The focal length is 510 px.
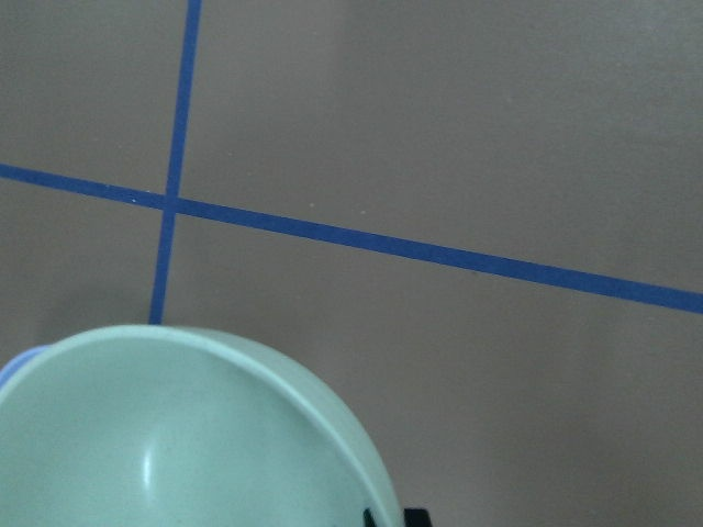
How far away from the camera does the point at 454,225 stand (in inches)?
11.11

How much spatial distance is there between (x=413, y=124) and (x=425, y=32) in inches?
2.02

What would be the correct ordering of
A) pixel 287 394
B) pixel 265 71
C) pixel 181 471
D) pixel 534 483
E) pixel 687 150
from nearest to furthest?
pixel 287 394
pixel 181 471
pixel 687 150
pixel 534 483
pixel 265 71

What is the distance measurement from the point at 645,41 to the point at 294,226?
0.210 m

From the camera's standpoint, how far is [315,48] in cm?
30.1

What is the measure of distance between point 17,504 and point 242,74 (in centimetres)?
25.1

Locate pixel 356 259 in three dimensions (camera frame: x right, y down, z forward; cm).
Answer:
(0.3, -0.1, 29.9)

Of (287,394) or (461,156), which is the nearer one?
(287,394)

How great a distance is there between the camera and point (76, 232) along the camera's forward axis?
357 millimetres

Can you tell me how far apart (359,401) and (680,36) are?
0.255 m

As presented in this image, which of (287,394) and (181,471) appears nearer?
(287,394)

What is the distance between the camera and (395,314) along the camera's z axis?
29.3 cm

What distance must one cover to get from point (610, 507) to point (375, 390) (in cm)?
13.7

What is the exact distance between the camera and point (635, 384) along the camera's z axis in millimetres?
260

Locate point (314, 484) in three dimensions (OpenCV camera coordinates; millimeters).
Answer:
(-13, 80, 181)

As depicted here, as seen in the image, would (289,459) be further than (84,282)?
No

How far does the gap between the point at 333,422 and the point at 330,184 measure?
17.0 centimetres

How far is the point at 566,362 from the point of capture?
26.8 centimetres

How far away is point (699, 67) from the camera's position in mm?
249

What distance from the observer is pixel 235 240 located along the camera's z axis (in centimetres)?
32.1

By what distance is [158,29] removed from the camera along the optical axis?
1.091ft

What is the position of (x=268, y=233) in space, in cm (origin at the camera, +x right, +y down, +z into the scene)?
(-5.2, -1.8, 31.5)

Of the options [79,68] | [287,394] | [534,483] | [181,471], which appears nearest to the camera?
[287,394]
